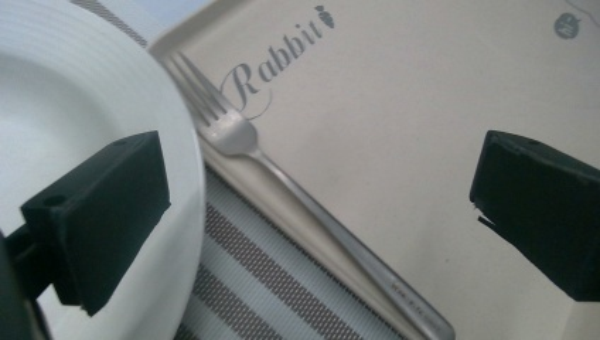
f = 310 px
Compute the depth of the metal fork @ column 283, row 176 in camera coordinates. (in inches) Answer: 6.3 inches.
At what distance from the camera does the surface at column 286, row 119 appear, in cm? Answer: 17.4 centimeters.
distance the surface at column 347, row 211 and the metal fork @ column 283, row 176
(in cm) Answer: 3.8 centimeters.
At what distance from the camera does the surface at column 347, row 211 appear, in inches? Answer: 6.3 inches.
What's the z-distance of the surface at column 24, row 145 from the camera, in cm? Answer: 14.3 centimeters.
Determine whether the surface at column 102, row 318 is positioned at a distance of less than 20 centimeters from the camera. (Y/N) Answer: Y.
